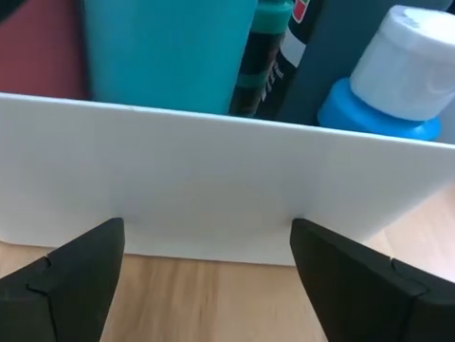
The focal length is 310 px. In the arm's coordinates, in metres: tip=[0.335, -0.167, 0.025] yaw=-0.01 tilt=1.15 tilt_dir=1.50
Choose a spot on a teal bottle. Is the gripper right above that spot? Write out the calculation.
Teal bottle: at (167, 46)
Going straight down, the gripper lands at: (215, 227)
Gap right in the image: about -0.022 m
Gap up in the image: about 0.024 m
Image right, in the arm's axes = (cos(yaw), sin(yaw)) = (cos(-0.01), sin(-0.01)) = (1.000, -0.010)
Image up, in the arm's axes = (-sin(yaw), cos(yaw)) = (0.010, 1.000)
Move = gap right * image right + gap up * image up = -0.022 * (1.000, -0.010) + 0.024 * (0.010, 1.000) = (-0.022, 0.024) m
New position = tip + move = (0.335, -0.167) + (-0.022, 0.024) = (0.313, -0.143) m
Distance to move = sqrt((-0.022)^2 + 0.024^2) = 0.033 m
Lined up (within 0.02 m)? 0.033 >= 0.02, so no
